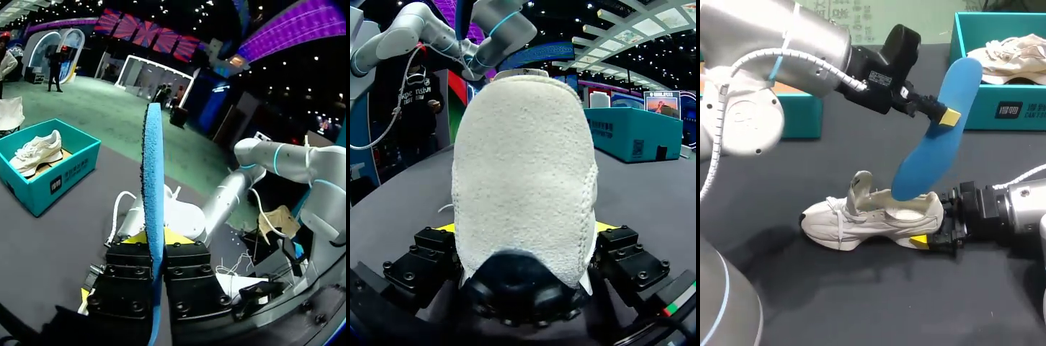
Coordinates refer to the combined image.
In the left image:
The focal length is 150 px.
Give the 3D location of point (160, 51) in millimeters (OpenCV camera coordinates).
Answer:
(-433, -5203, 5005)

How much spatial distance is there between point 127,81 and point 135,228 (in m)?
7.36

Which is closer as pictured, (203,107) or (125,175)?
(125,175)

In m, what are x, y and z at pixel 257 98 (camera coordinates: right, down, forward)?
(3.415, -2.948, 4.880)

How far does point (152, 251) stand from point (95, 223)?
432mm

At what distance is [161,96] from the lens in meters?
6.08

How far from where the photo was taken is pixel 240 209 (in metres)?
2.61

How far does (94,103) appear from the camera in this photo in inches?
149.94

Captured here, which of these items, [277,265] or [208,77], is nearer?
[277,265]

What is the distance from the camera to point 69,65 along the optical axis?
3.77 metres

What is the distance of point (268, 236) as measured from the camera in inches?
64.33

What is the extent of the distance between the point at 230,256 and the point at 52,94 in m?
5.91

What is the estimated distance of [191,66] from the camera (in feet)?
17.02

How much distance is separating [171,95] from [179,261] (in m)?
6.77

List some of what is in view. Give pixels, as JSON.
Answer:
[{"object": "insole", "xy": [153, 181]}]

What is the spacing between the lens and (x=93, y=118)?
302.0 centimetres

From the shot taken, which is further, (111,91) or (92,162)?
(111,91)

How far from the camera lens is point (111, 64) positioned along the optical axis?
5.42 meters
